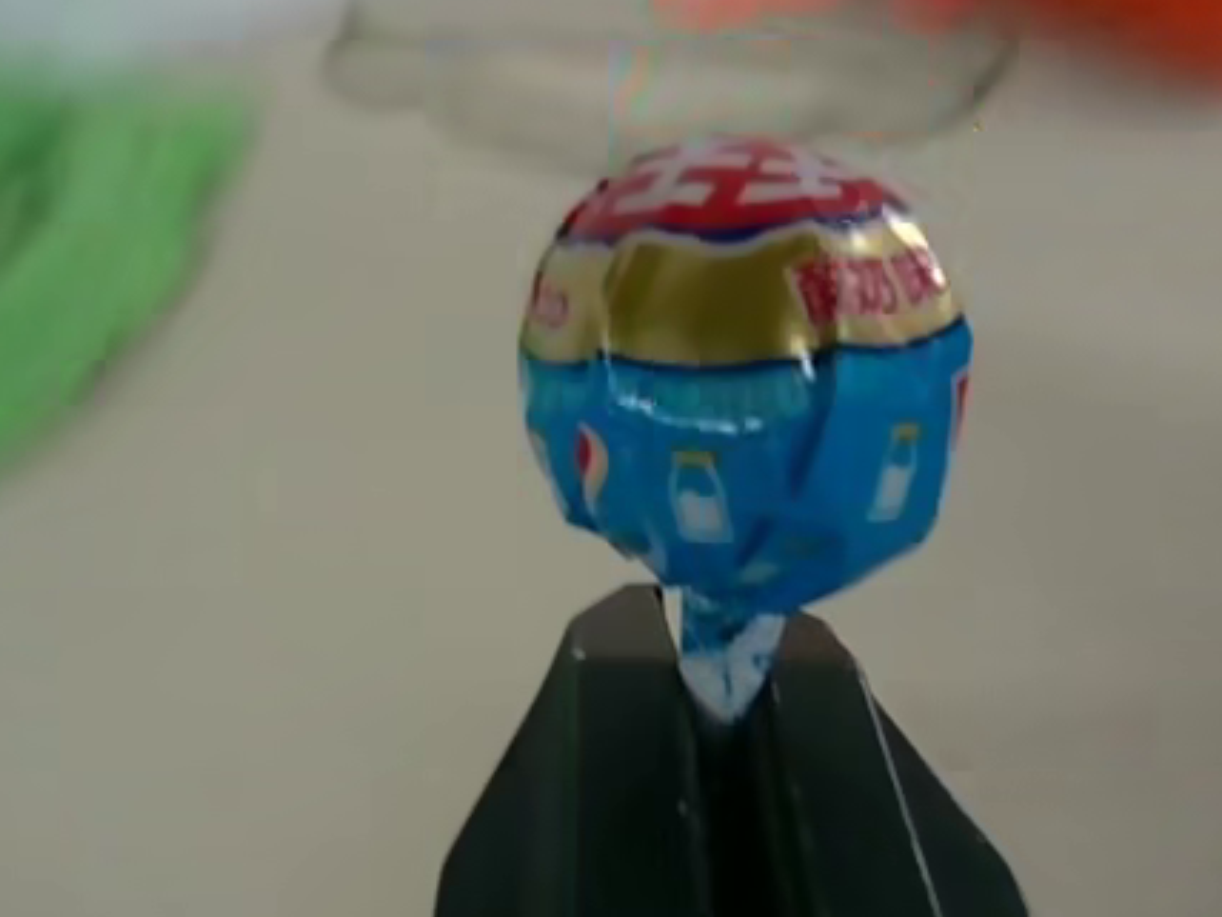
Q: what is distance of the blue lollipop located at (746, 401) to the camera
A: 7 centimeters
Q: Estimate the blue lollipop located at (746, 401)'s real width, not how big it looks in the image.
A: 3 centimeters
